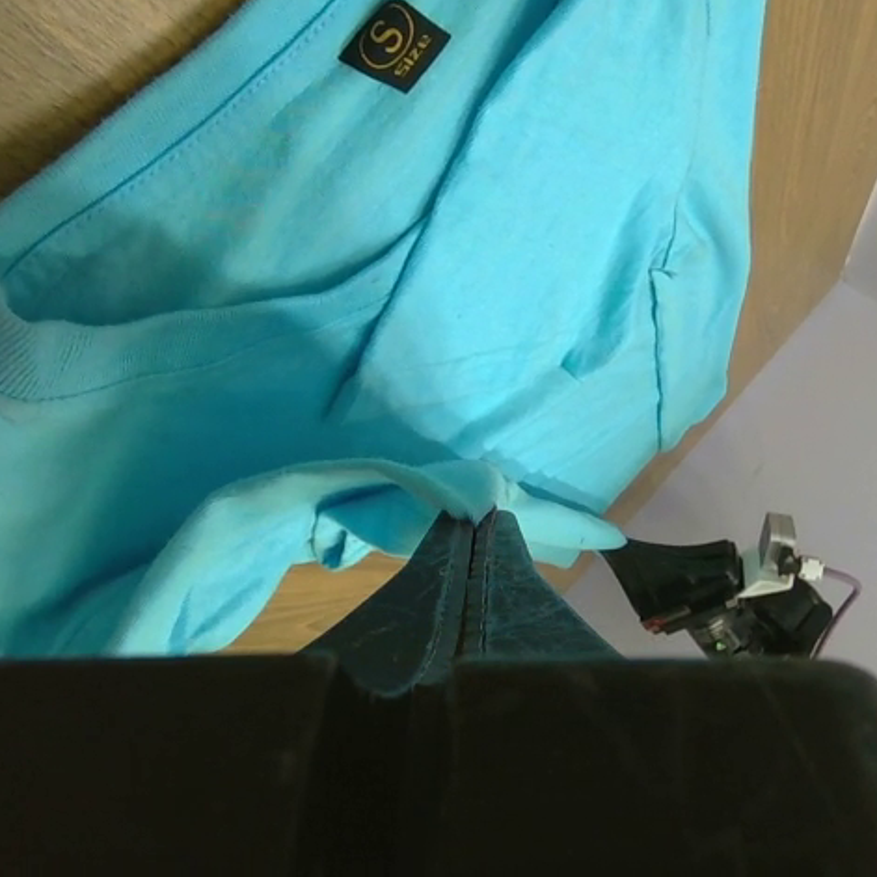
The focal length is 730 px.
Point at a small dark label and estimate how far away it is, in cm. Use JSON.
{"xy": [397, 43], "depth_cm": 14.9}
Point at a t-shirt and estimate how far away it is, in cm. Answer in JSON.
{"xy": [377, 276], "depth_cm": 20.3}
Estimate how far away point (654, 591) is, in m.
0.667
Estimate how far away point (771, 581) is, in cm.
64.7
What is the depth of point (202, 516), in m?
0.177
